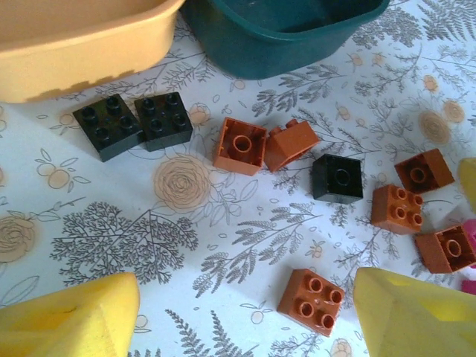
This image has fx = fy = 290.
the orange-brown brick_width - 3.6 cm
the orange-brown brick depth - 18.4 cm
